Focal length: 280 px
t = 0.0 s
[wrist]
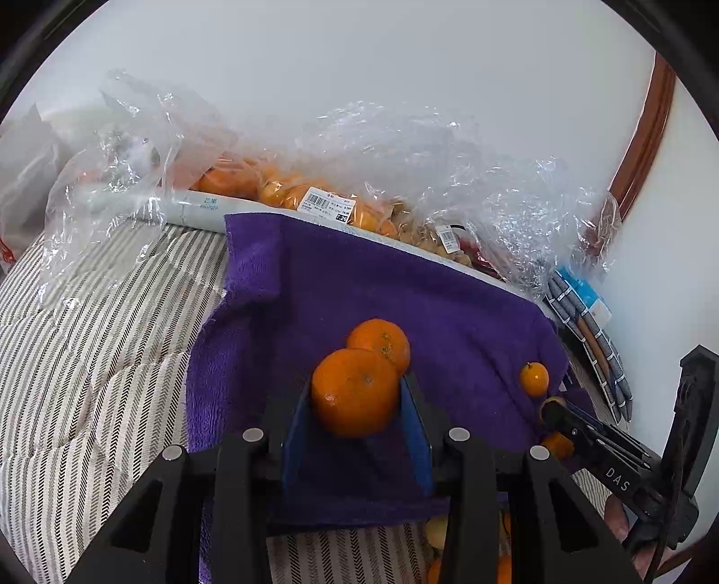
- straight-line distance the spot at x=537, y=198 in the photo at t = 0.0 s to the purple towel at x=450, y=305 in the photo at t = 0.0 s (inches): 8.6
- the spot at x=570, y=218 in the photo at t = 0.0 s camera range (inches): 10.7
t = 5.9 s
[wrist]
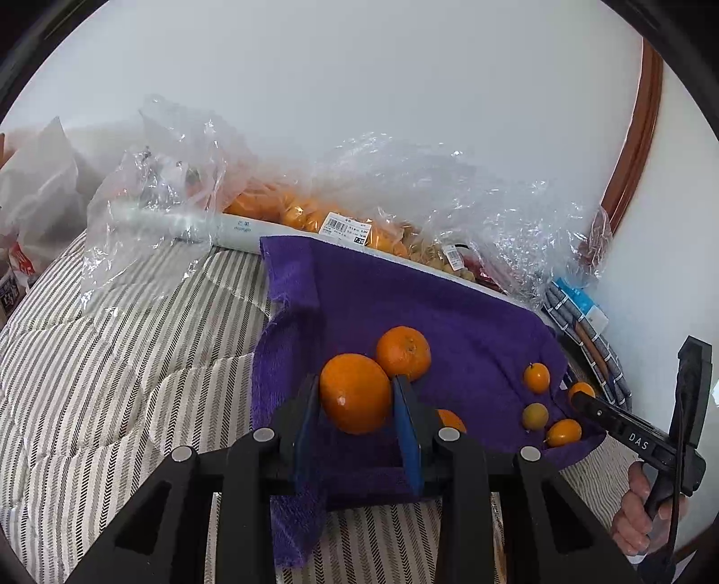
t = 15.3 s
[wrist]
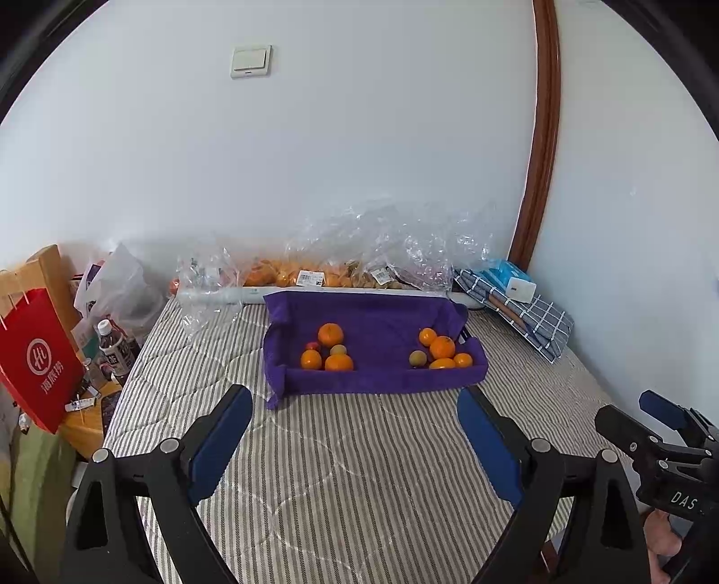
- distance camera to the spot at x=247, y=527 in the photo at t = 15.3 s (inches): 8.1
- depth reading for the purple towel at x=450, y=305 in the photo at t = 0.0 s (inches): 10.6
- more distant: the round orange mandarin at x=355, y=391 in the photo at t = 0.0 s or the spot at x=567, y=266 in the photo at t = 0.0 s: spot at x=567, y=266 in the photo at t = 0.0 s
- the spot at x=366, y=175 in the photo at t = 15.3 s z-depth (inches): 23.5
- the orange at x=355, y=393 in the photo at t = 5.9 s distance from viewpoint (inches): 4.1
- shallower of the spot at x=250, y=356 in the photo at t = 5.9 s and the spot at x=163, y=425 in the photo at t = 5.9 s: spot at x=163, y=425 in the photo at t = 5.9 s
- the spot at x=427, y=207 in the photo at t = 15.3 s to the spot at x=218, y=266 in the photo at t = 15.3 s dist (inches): 20.5
